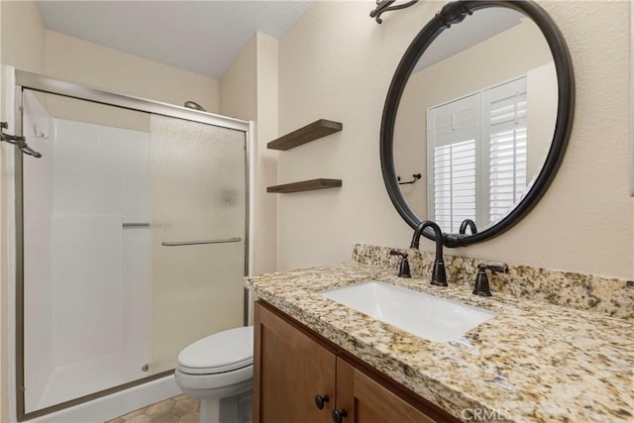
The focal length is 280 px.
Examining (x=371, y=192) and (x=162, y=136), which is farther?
(x=162, y=136)

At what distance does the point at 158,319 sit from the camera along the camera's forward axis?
1.73 m

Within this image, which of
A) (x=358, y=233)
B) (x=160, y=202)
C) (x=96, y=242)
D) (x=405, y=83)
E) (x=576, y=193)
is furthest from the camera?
(x=96, y=242)

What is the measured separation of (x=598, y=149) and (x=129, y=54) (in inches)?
114

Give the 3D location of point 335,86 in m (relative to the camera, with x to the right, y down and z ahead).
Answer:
(0.10, -0.67, 1.47)

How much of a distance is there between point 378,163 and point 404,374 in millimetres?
923

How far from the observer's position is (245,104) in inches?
83.1

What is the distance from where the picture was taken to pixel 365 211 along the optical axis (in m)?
1.29

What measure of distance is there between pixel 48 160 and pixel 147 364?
5.00ft

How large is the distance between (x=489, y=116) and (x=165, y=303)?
6.41 feet

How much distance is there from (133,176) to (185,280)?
1063mm

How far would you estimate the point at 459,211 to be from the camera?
956 mm

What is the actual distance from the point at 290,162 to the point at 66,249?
1.70m

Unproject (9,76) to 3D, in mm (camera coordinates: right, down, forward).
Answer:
(-1374, -602, 1231)

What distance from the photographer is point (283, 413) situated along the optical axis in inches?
31.3

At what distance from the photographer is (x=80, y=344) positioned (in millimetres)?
1957

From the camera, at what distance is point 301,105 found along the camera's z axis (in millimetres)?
1735

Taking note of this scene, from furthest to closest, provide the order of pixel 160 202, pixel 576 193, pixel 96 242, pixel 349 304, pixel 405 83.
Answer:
pixel 96 242 > pixel 160 202 > pixel 405 83 > pixel 349 304 > pixel 576 193

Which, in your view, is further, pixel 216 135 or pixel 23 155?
pixel 216 135

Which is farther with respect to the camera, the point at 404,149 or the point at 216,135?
the point at 216,135

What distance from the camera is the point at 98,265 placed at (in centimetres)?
206

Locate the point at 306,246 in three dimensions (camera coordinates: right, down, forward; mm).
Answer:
(-63, 212, 1682)

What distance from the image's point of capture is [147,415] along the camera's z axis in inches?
60.5
